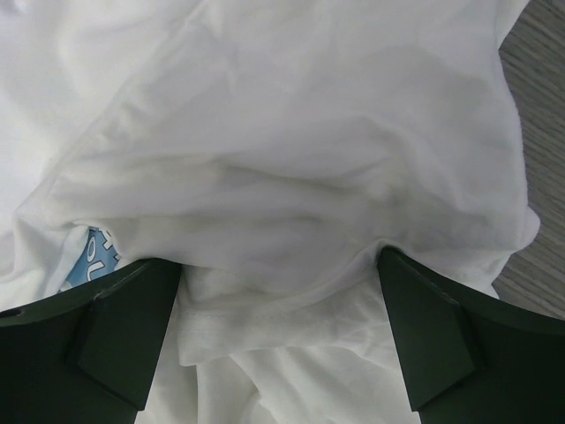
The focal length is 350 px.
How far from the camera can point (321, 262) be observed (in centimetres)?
13.7

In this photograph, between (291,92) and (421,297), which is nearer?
(421,297)

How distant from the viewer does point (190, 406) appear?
160 millimetres

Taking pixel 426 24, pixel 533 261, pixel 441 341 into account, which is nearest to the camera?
pixel 441 341

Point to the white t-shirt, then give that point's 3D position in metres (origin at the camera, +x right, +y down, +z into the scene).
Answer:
[291,132], at (0.003, -0.028, 0.124)

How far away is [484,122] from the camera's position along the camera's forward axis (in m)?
0.125

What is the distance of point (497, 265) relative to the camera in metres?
0.136

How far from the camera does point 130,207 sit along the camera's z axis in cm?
12.7

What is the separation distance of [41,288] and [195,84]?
0.106 metres

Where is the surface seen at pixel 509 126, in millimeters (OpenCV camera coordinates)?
(82, -31, 124)

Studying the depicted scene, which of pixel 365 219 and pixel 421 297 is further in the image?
pixel 365 219

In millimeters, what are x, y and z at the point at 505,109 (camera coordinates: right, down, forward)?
(80, -37, 123)

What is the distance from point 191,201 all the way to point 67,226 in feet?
0.171

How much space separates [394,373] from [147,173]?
0.454 ft

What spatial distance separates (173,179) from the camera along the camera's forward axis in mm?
128

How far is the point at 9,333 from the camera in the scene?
0.057 m

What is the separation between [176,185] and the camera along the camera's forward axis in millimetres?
128

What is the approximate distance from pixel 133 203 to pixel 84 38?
6.5cm
